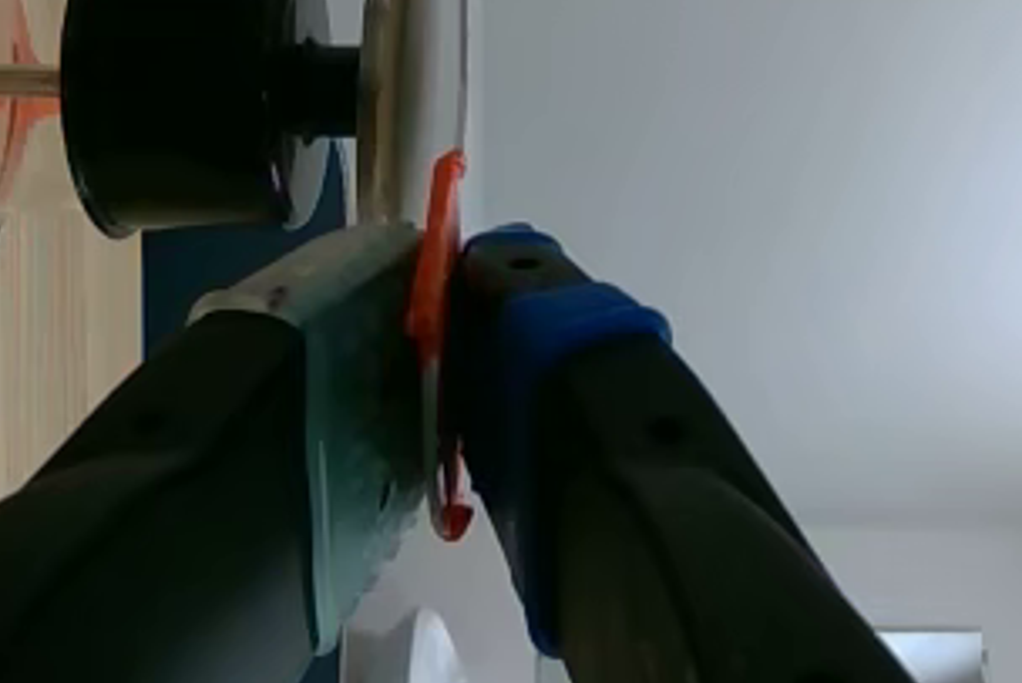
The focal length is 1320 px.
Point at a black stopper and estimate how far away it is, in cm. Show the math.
Position in the image: (203, 82)
Edges: (62, 80), (354, 80)
Span in the image = 354 - 62 = 292 px
Actual span ≈ 3.4 cm
Distance = focal length * actual span / span in the image = 1320 * 3.4 / 292 = 15.4 cm
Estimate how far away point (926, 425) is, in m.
2.425
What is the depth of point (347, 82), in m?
0.158
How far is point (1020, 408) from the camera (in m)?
2.365
